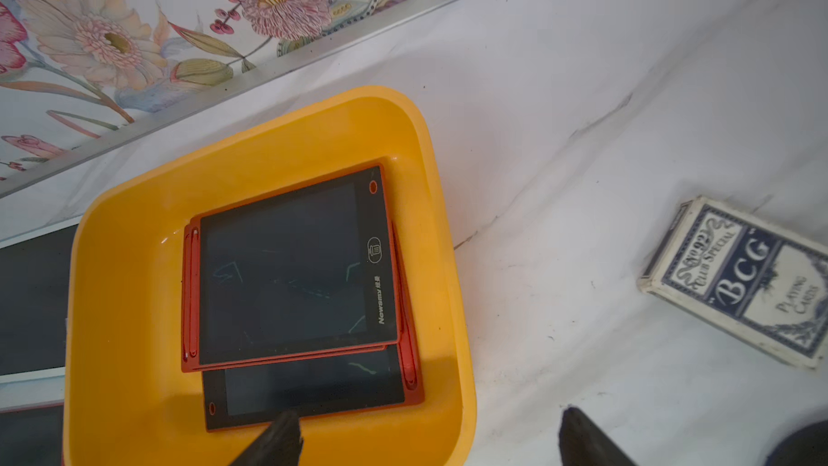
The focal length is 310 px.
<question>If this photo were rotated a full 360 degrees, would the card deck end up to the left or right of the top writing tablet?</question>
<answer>Right</answer>
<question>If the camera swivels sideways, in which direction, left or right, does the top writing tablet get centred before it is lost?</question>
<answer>Left</answer>
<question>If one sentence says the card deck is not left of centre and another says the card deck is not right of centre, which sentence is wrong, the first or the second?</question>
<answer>The second</answer>
